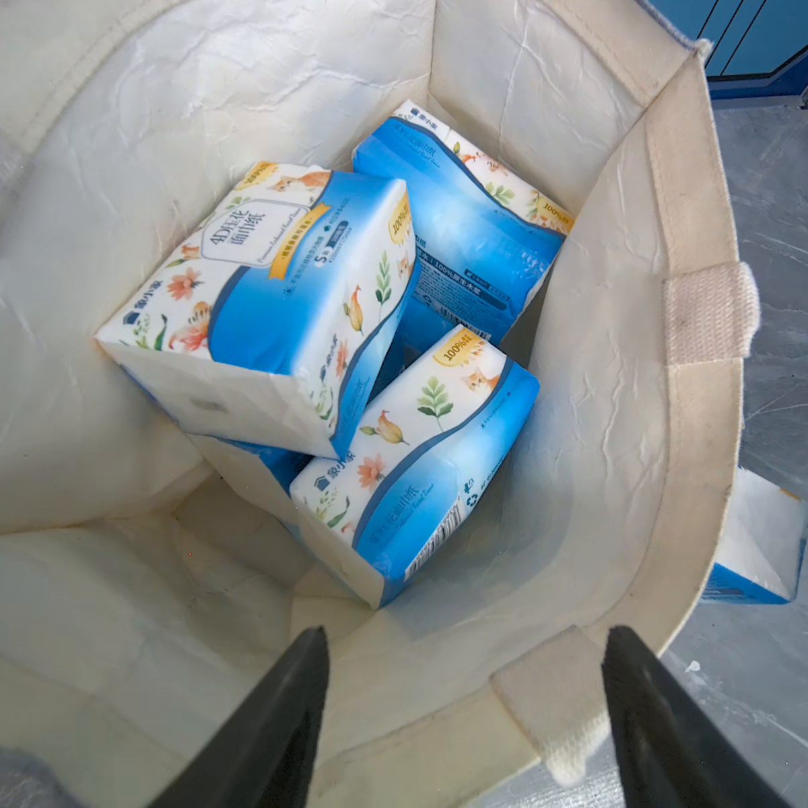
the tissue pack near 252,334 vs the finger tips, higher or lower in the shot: higher
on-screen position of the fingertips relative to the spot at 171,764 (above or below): above
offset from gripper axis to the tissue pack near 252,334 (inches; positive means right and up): [-3.4, 1.1]
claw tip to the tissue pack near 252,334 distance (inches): 5.5
